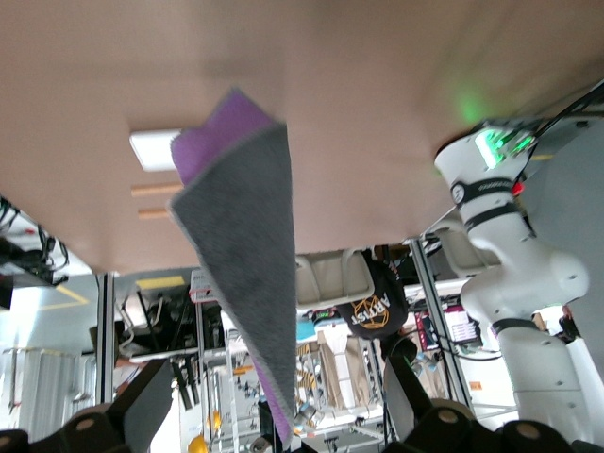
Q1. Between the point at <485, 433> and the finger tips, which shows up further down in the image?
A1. the point at <485, 433>

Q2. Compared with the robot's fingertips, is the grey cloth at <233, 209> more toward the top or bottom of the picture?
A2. top

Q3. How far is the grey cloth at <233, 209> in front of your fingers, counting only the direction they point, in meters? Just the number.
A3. 0.083

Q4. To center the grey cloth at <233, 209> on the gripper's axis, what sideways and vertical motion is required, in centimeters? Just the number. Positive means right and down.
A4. [-3.5, -6.2]

